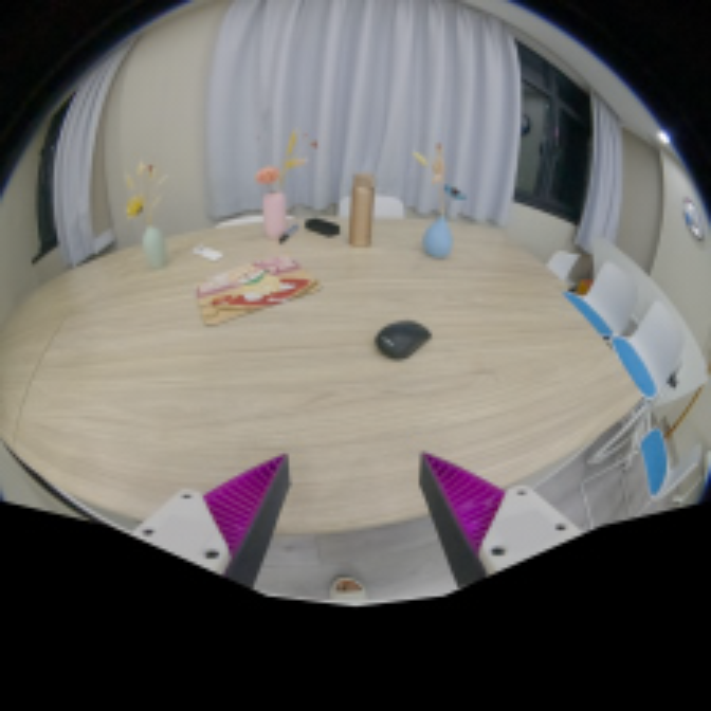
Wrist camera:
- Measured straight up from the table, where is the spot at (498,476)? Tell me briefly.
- Relative to the table, the height of the spot at (498,476) is 0.0 centimetres.
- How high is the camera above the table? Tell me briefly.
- The lens's height over the table is 30.7 centimetres.
